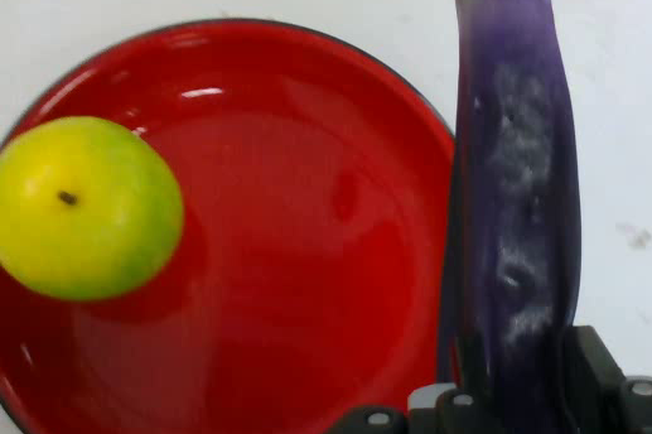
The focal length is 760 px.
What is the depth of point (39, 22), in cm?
41.9
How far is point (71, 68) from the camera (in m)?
0.41
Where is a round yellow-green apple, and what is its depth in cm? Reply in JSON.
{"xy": [87, 210], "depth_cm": 32.3}
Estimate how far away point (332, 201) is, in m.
0.40
